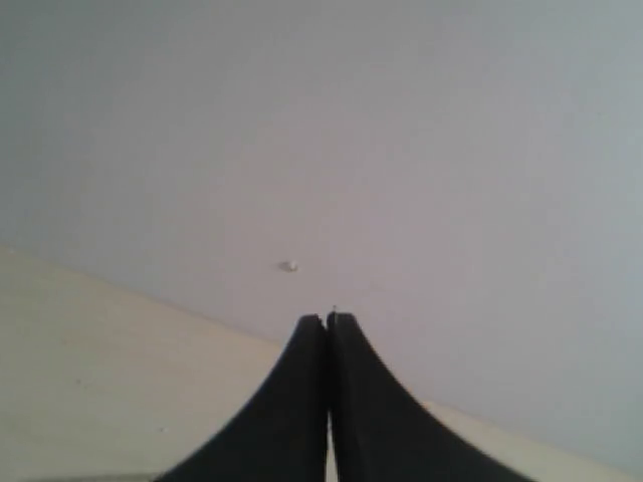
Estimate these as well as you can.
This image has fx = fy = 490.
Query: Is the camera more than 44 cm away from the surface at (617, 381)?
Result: Yes
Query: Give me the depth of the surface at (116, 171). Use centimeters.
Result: 59 cm
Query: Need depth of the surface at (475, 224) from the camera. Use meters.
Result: 0.66 m
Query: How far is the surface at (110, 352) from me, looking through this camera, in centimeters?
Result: 53 cm
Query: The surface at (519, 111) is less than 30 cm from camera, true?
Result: No
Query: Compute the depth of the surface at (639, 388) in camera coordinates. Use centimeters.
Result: 78 cm
